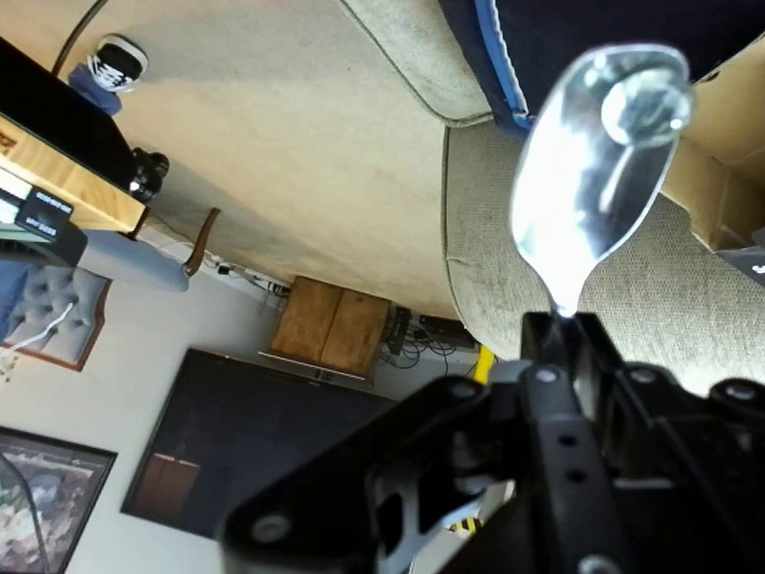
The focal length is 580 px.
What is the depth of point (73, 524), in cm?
285.5
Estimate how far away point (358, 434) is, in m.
0.107
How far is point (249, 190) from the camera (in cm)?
235.4
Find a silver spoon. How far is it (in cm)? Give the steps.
Pixel: (617, 110)
Endpoints: (540, 276), (649, 44)
Size in pixels = sqrt((649 - 540)^2 + (276 - 44)^2) = 256 px
Actual size: about 6.3 cm
Distance = focal length * actual size / size in pixels = 580 * 6.3 / 256 = 14.3 cm
